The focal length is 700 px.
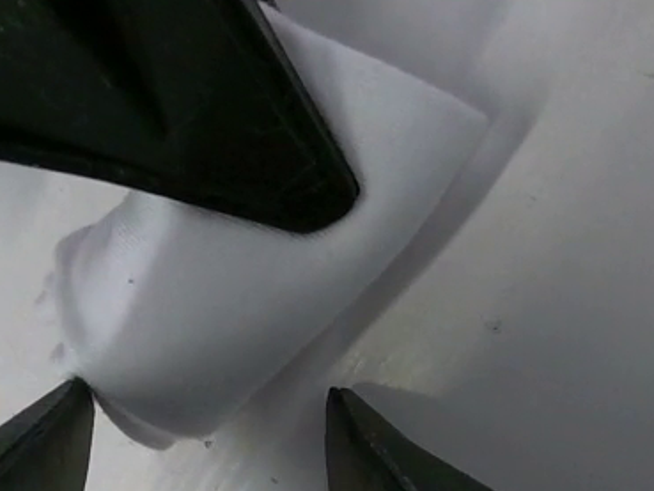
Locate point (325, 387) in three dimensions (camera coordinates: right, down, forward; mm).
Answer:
(-1, 32, 155)

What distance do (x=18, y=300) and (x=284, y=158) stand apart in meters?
0.121

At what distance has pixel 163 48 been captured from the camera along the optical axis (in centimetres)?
10.8

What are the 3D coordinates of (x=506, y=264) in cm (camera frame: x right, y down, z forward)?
(3.5, 0.4, 14.4)

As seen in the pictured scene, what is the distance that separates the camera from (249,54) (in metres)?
0.110

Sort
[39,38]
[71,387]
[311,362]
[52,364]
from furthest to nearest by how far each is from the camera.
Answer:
[52,364]
[311,362]
[71,387]
[39,38]

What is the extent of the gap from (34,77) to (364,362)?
8.8cm

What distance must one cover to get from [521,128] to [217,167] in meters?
0.064

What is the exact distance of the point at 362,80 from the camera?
12.6 centimetres

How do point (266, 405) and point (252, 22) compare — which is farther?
point (266, 405)

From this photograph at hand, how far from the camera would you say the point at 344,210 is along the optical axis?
0.420ft

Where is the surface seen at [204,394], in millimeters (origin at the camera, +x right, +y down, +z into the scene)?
(-27, 32, 147)

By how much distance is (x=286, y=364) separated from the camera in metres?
0.160

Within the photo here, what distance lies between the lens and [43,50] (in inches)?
4.10

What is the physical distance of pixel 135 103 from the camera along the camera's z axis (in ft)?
0.365

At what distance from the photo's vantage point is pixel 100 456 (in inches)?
7.04

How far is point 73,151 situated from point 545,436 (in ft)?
0.333

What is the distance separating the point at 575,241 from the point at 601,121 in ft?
0.076

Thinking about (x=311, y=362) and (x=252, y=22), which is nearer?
(x=252, y=22)

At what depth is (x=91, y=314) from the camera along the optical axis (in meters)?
0.144

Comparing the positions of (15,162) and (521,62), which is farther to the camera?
(521,62)

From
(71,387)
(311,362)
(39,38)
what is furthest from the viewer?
(311,362)

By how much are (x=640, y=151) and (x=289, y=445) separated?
9.3 cm
